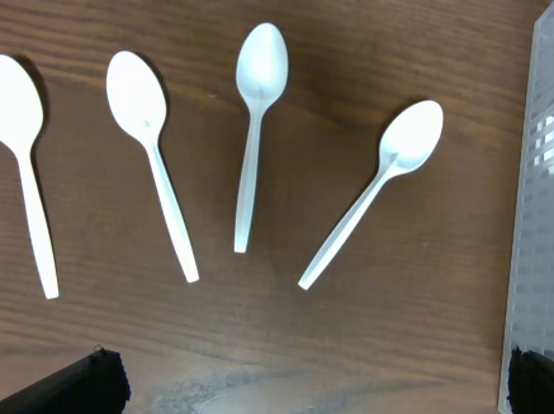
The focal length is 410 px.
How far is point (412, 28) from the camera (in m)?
0.333
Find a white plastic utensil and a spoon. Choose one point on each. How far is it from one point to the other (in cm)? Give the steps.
White plastic utensil: at (9, 95), depth ≈ 28.3 cm
Spoon: at (412, 133), depth ≈ 31.0 cm
Offset across the image ≈ 28.7 cm
Depth offset = 31.0 - 28.3 = 2.7 cm
Total distance = sqrt(offset across the image^2 + depth offset^2) = sqrt(28.7^2 + 2.7^2) = 28.8 cm
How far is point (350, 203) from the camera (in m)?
0.307
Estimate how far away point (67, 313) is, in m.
0.277
